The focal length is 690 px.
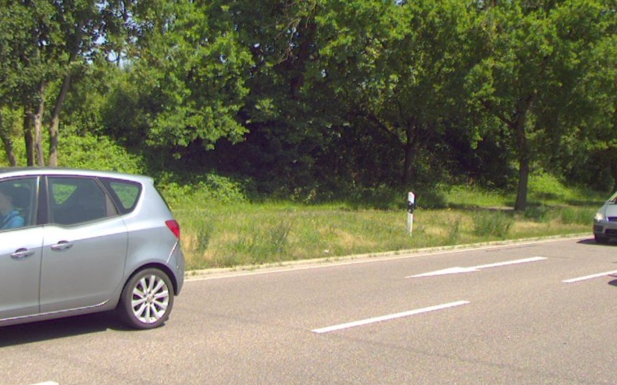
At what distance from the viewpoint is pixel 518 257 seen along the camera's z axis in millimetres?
14332

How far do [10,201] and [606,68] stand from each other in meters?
21.7

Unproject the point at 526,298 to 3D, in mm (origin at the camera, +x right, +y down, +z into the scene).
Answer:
(2790, 1316, 9489)

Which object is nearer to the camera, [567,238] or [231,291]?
[231,291]

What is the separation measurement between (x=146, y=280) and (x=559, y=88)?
85.0 feet

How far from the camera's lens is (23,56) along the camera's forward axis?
1147cm

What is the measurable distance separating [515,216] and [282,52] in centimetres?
1057

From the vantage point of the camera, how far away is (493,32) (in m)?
22.4

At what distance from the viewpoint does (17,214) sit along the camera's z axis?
6.00 m

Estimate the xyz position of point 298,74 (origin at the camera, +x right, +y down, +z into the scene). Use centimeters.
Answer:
(-46, -454, 2758)

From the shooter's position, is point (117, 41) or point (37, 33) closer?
point (37, 33)

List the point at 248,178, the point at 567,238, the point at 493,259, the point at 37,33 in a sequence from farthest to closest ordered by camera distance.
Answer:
the point at 248,178
the point at 567,238
the point at 493,259
the point at 37,33

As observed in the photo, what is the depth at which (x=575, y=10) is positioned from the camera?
883 inches

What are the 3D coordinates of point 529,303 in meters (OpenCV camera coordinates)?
(2.69, 1.32, 9.04)

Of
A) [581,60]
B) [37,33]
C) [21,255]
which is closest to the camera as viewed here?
[21,255]

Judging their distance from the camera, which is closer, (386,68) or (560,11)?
(560,11)

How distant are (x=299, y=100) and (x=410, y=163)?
10.7 meters

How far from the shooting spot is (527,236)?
777 inches

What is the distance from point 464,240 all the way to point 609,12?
38.3ft

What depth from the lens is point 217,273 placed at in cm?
1108

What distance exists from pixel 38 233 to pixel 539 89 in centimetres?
2333

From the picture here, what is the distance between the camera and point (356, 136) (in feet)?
127

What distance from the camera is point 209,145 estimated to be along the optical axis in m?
23.3
